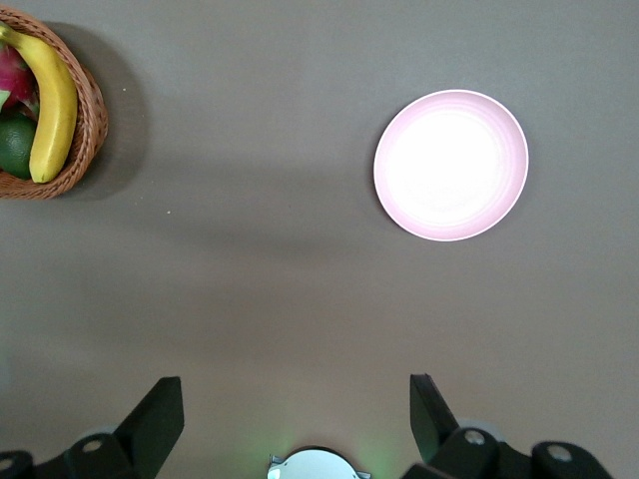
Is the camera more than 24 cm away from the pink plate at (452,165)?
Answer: yes
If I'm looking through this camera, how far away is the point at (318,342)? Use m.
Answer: It's 0.612 m away.
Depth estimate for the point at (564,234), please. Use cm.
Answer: That's 51.9 cm.
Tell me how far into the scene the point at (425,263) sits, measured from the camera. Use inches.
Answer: About 21.8 in.
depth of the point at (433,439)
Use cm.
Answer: 11.6 cm or so.
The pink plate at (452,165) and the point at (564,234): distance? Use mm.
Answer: Best guess: 181 mm.
